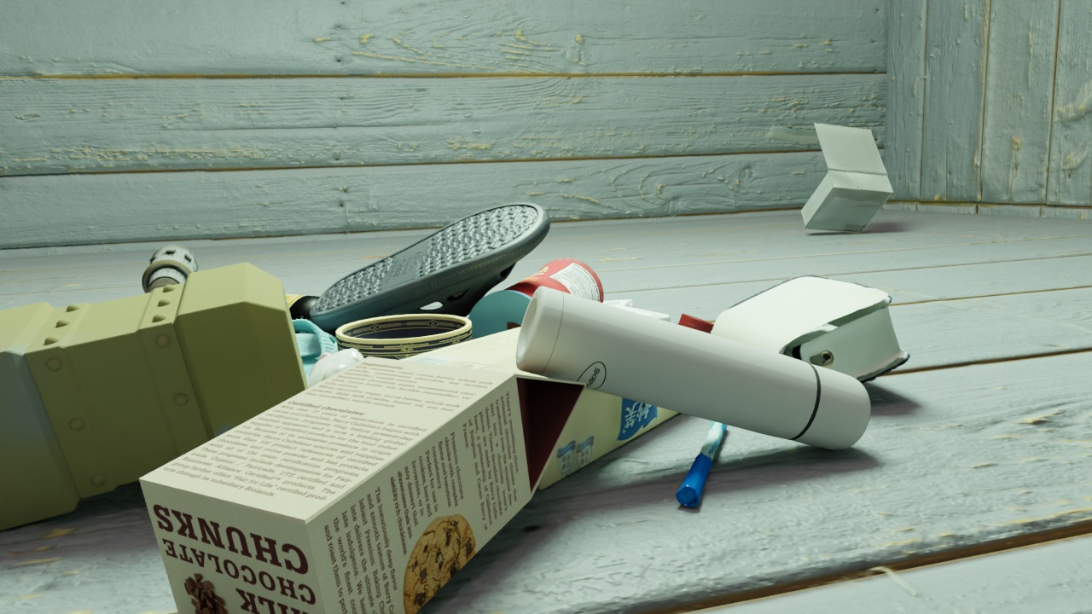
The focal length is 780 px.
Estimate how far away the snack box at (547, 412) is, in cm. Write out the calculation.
Edge pixels: (410, 358), (675, 414)
Actual span across the view: about 19.9 cm
Span in the image = sqrt((675 - 410)^2 + (414 - 358)^2) = 271 px
Depth = focal length * actual span / span in the image = 780 * 19.9 / 271 = 57.3 cm
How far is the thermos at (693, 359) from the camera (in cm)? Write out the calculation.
Edge pixels: (521, 325), (869, 419)
Actual span across the view: about 22.4 cm
Span in the image = sqrt((869 - 521)^2 + (419 - 325)^2) = 360 px
Depth = focal length * actual span / span in the image = 780 * 22.4 / 360 = 48.5 cm
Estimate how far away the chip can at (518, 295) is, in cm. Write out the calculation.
Edge pixels: (468, 316), (598, 277)
Actual span across the view: about 14.1 cm
Span in the image = sqrt((598 - 468)^2 + (316 - 277)^2) = 136 px
Depth = focal length * actual span / span in the image = 780 * 14.1 / 136 = 80.9 cm
